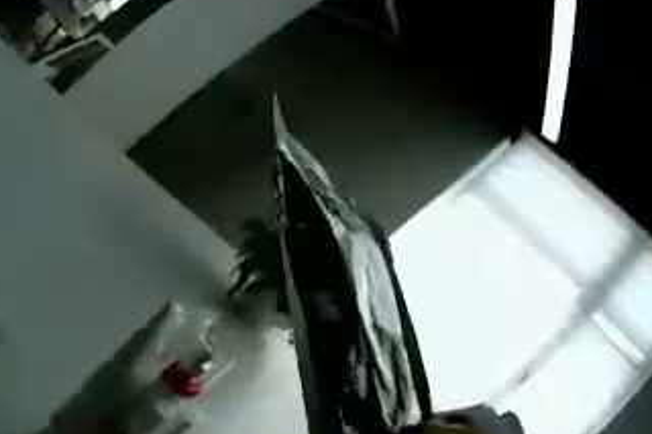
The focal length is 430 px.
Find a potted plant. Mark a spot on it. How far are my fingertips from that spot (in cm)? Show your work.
Where the fingertips would meet: at (343, 429), depth ~ 12.4 cm
Potted plant: at (257, 292), depth ~ 109.7 cm
Forward = object depth - fingertip depth = 109.7 - 12.4 = 97.3 cm
Right of the fingertips ~ -24.1 cm
Down from the fingertips ~ 2.6 cm
Distance = sqrt(forward**2 + right**2 + down**2) = sqrt(97.3**2 + (-24.1)**2 + 2.6**2) = 100.3 cm
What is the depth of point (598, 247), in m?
2.498
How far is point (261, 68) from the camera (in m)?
3.538
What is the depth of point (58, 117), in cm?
79.8
